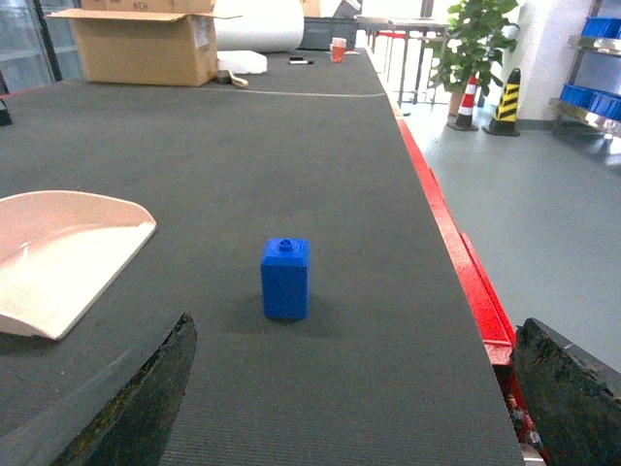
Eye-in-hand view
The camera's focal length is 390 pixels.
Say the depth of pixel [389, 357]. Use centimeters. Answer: ~36.6cm
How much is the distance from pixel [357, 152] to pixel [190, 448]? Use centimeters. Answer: ~72.5cm
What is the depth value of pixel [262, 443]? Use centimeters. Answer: ~29.3cm
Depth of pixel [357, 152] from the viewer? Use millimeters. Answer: ~892mm
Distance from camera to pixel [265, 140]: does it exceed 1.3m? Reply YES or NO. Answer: NO
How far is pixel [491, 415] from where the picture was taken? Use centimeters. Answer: ~31.7cm
